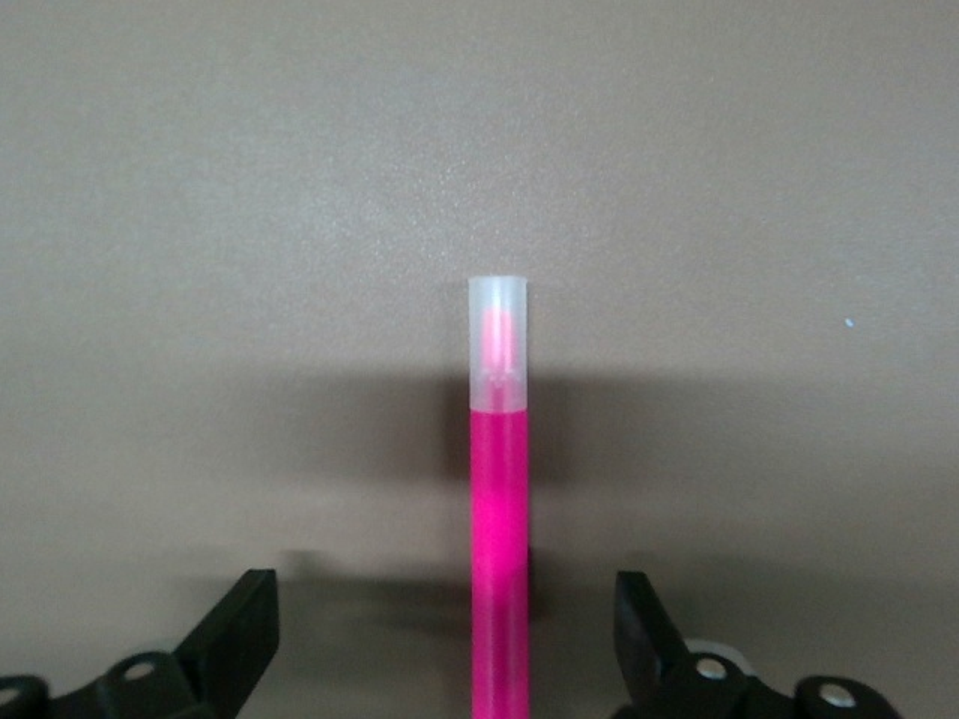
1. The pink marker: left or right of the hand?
right
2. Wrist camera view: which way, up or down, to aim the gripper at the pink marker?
up
